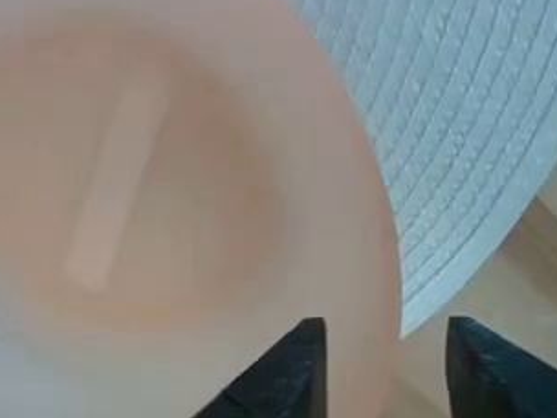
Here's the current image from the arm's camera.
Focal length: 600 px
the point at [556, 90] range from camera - 160 mm
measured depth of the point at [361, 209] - 181 mm
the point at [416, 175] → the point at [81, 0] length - 105 mm
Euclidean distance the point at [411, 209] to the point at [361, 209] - 15 mm
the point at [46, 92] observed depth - 181 mm
